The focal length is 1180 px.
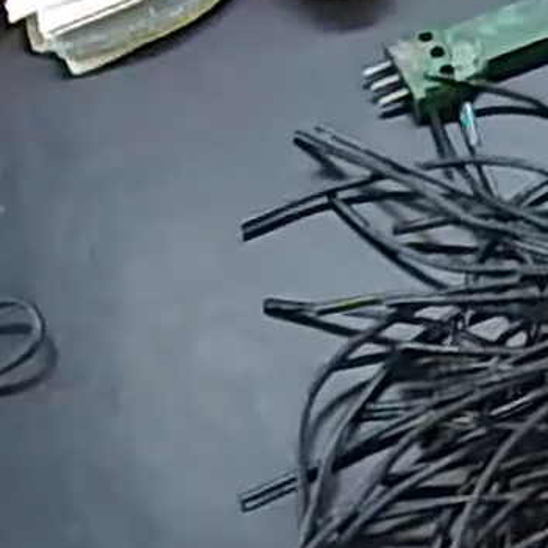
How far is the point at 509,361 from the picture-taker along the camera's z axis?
287 mm

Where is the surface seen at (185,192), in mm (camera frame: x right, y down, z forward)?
(-25, -23, 341)

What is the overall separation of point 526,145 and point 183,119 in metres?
0.101

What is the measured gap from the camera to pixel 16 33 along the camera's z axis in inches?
14.53

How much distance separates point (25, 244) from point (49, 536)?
8.5 centimetres

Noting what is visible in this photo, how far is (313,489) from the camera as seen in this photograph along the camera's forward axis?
28.7cm

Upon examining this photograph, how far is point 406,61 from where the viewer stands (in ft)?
1.131

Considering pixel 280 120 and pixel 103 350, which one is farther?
pixel 280 120

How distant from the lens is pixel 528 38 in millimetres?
347

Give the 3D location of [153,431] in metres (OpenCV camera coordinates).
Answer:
(-0.031, 0.041, 0.306)

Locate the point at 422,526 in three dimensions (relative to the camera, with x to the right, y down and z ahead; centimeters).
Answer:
(3.7, 6.3, 28.7)

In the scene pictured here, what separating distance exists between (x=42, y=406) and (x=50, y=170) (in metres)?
0.074

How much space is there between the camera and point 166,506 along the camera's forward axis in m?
0.295

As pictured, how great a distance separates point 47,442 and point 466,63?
159 millimetres

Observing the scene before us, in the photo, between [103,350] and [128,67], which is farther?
[128,67]

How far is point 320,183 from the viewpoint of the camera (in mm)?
343

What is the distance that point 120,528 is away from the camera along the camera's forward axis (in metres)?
0.292

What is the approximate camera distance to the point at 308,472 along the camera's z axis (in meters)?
0.289

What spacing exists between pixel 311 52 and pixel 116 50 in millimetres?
58

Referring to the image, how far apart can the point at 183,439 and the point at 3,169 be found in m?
0.100
